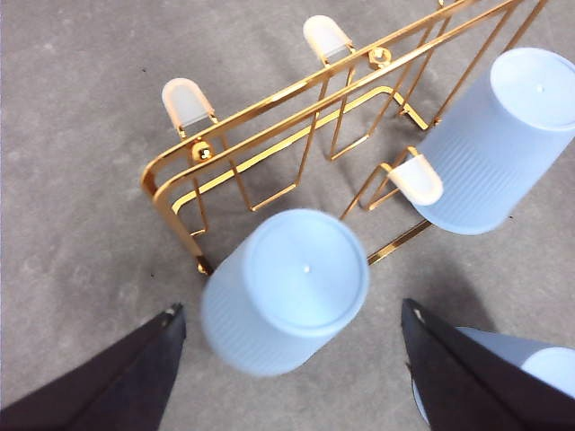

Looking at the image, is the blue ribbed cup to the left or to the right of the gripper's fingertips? Right.
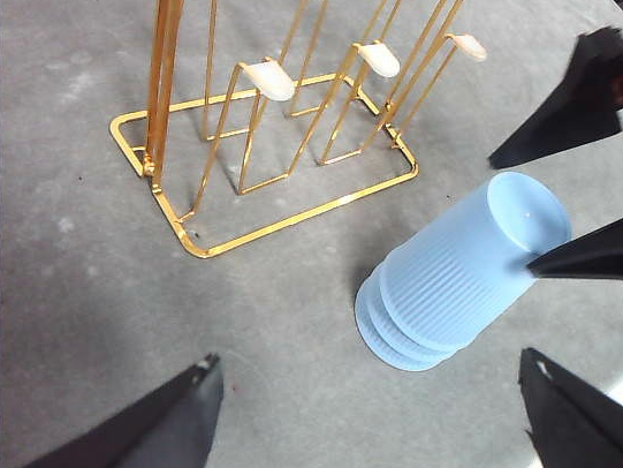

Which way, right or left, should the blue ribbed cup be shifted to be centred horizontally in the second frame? Left.
